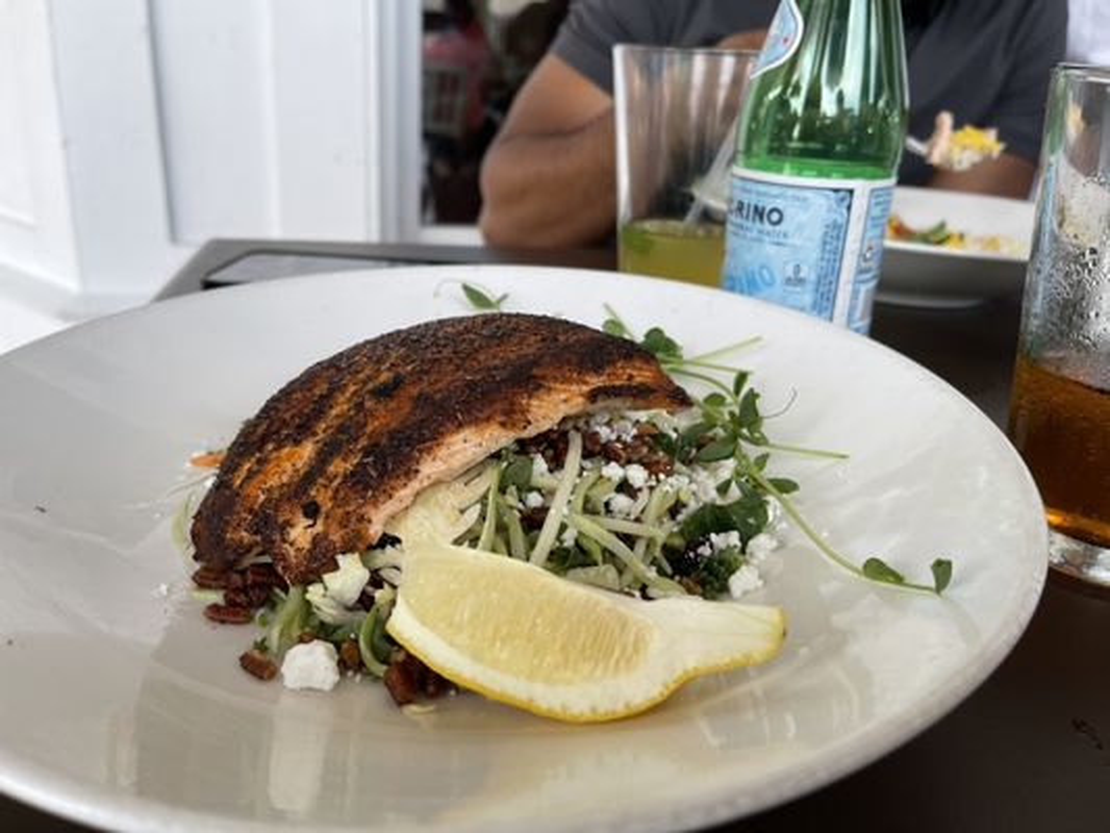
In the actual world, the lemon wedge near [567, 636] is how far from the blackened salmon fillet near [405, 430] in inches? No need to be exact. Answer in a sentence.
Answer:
The estimated distance from the blackened salmon fillet near [405, 430] to the lemon wedge near [567, 636] is 3 in.
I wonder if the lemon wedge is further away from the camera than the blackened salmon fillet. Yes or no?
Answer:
No.
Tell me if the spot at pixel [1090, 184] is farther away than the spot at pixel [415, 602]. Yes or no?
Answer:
Yes.
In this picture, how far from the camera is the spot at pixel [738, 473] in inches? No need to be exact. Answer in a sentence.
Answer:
Seen from the camera, the spot at pixel [738, 473] lies at a depth of 18 in.
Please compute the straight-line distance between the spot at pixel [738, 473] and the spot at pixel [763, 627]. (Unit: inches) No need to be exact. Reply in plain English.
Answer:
Straight-line distance, the spot at pixel [738, 473] to the spot at pixel [763, 627]: 4 in.
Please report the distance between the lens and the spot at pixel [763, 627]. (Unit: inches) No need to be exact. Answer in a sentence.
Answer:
From the viewpoint of this photo, the spot at pixel [763, 627] is 14 in away.
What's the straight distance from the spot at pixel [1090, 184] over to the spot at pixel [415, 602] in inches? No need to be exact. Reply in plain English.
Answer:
Straight-line distance, the spot at pixel [1090, 184] to the spot at pixel [415, 602]: 9 in.
